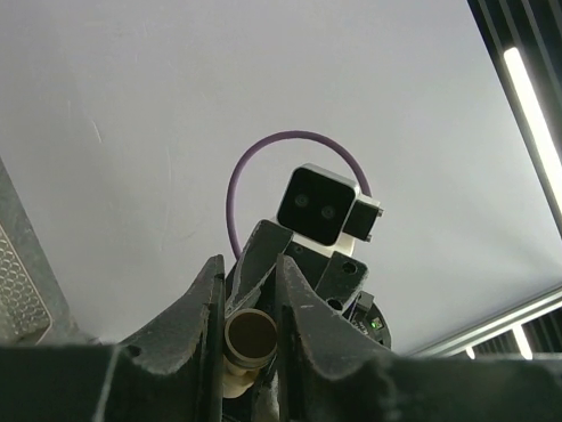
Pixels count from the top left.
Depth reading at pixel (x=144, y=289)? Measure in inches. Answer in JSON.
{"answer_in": 33.1}
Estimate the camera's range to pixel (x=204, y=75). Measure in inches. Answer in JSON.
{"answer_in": 32.8}
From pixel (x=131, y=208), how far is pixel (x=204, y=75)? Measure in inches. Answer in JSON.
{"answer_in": 11.2}
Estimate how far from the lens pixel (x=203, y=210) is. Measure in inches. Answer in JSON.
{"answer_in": 33.2}
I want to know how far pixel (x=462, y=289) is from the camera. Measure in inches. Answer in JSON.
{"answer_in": 35.6}
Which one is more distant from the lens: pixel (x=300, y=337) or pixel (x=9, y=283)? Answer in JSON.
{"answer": "pixel (x=9, y=283)"}
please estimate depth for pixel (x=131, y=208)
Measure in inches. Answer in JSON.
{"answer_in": 32.5}
